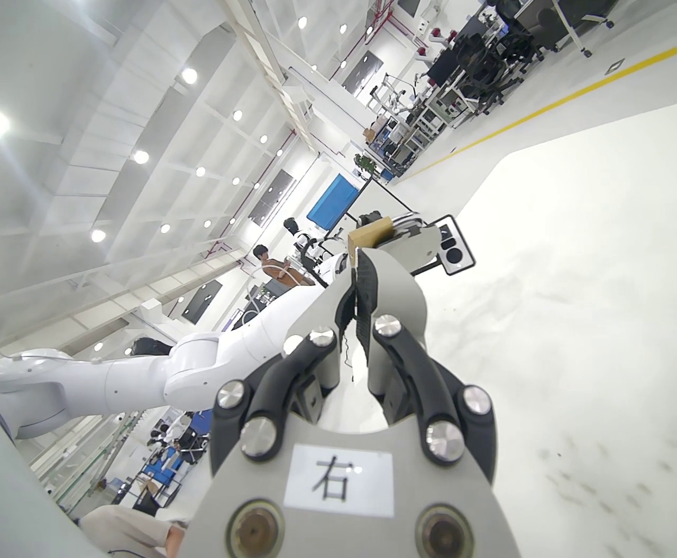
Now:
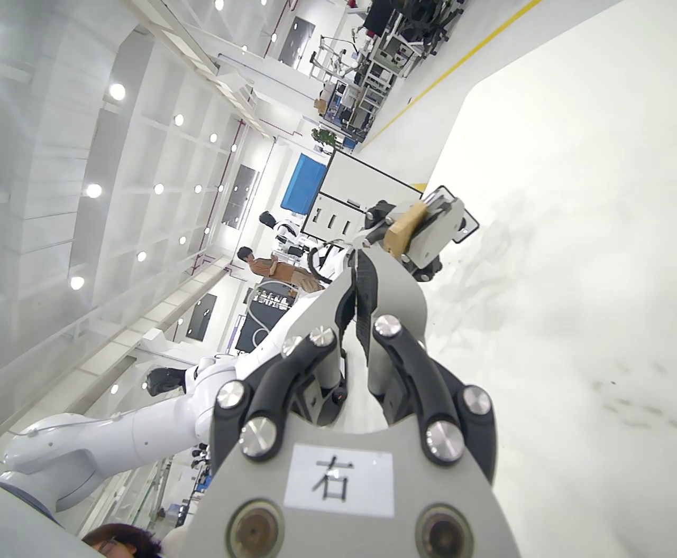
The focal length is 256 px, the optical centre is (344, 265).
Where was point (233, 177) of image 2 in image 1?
[271, 179]
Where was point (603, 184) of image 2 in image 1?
[600, 268]
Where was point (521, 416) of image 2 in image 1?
hidden
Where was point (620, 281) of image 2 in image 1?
[592, 361]
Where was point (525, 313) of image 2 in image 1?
[500, 370]
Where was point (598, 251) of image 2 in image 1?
[580, 328]
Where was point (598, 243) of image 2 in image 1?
[581, 321]
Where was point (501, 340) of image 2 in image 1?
hidden
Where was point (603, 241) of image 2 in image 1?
[586, 320]
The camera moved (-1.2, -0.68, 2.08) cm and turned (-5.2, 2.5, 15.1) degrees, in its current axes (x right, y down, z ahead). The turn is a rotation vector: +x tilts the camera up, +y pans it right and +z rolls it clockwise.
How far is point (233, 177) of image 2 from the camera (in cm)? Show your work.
Same point in image 1: (271, 179)
Lens distortion: small
Without the rotation = (271, 179) rotated by (5.2, -2.5, -15.1) degrees = (232, 176)
Disparity in x = 232 - 233 = -1 px, too small to triangulate
Depth: about 664.0 cm
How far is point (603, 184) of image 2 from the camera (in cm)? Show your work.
Same point in image 1: (600, 268)
Lens distortion: too large to triangulate
Depth: about 22.4 cm
